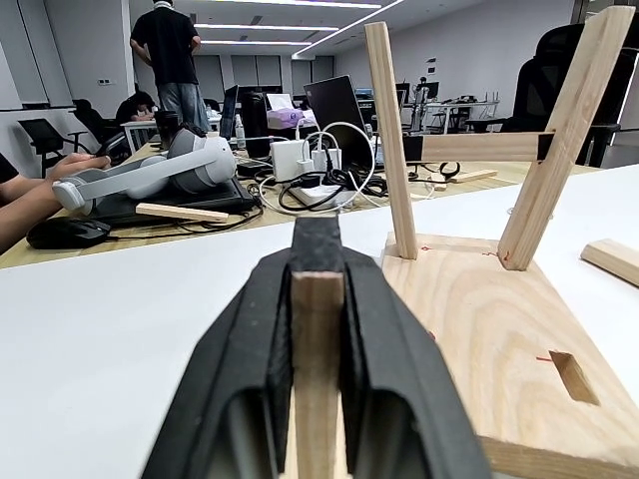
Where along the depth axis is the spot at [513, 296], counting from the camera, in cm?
22.5 cm.

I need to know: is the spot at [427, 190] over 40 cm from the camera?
Yes.

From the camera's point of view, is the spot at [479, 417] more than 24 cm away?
No.

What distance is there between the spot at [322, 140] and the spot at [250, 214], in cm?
22.6 cm.

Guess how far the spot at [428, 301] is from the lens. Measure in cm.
22.4 cm.

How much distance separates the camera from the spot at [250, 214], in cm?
48.9 cm.

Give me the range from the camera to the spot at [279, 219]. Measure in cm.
46.6 cm.

